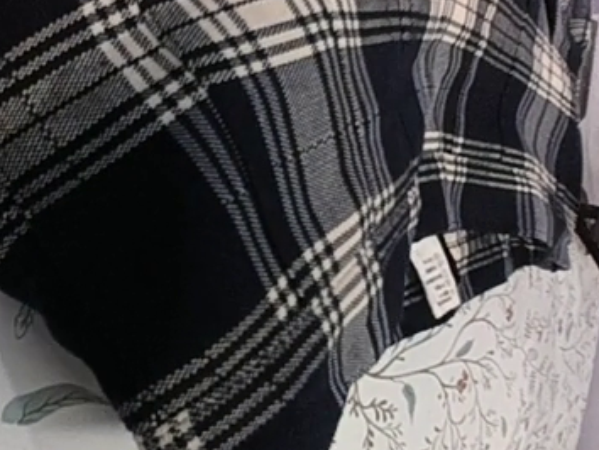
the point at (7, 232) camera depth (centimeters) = 11
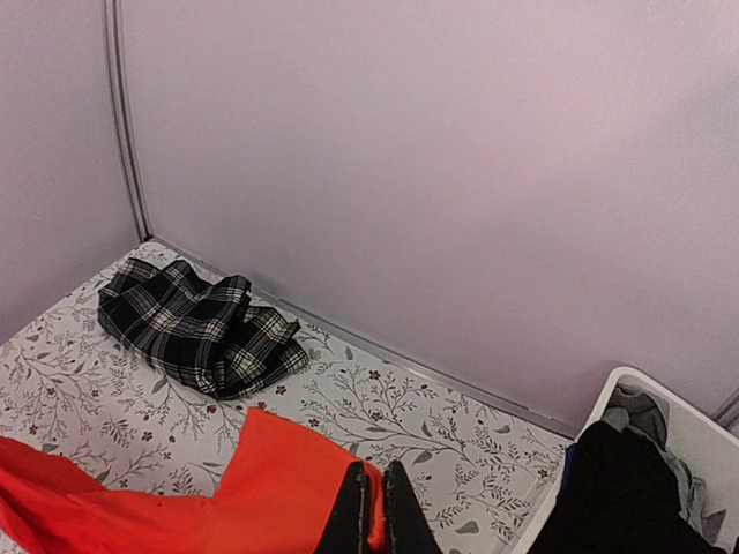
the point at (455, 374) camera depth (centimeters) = 61
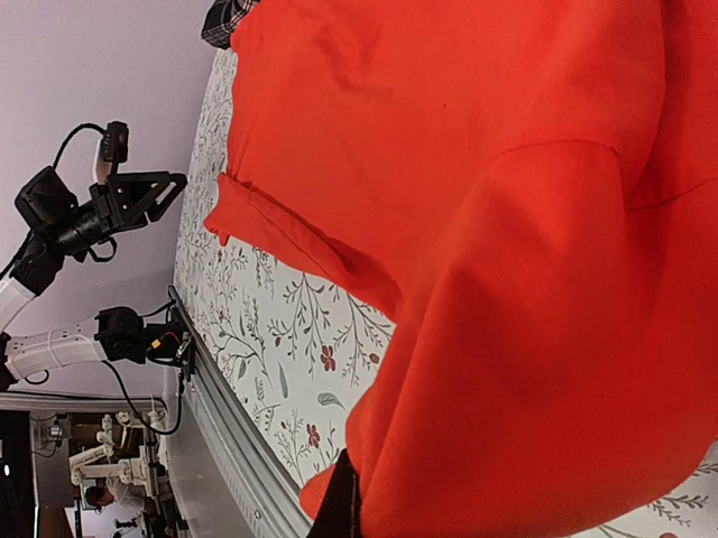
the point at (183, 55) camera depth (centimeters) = 69
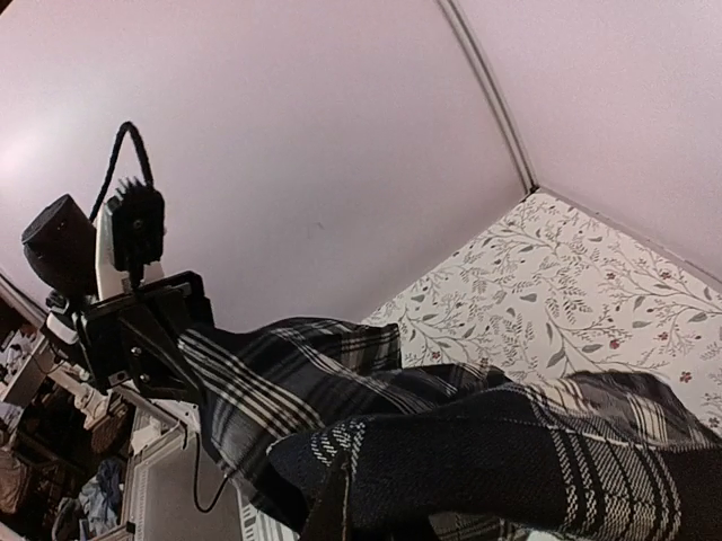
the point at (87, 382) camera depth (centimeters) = 116
